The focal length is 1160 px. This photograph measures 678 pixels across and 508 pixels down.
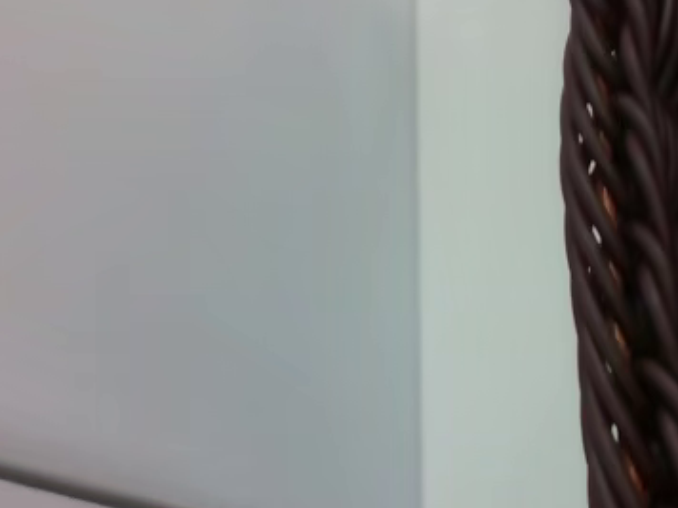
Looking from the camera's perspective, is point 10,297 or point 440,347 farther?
point 440,347

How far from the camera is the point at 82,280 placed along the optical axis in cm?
28.5

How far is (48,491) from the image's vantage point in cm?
26.5

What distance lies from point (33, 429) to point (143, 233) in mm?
62

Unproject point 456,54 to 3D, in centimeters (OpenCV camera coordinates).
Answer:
(4.4, -7.5, 43.2)

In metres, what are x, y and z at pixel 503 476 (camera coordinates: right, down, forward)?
(0.052, 0.070, 0.361)

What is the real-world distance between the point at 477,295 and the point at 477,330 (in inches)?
0.48

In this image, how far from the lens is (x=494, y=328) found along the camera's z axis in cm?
38.2

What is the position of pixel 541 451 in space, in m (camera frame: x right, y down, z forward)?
(0.063, 0.062, 0.357)

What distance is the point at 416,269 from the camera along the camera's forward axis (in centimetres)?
40.3

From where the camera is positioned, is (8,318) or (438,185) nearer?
(8,318)

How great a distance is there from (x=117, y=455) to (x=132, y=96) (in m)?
0.095

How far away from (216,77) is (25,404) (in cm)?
11.9

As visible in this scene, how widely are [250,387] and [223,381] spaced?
11mm

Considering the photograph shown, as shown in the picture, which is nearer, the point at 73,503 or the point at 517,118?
the point at 73,503

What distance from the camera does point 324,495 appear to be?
0.334m

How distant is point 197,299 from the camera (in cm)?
31.4

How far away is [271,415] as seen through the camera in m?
0.325

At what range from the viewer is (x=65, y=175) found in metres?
0.288

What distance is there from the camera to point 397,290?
39.1 cm

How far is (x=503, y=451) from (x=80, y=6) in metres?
0.182
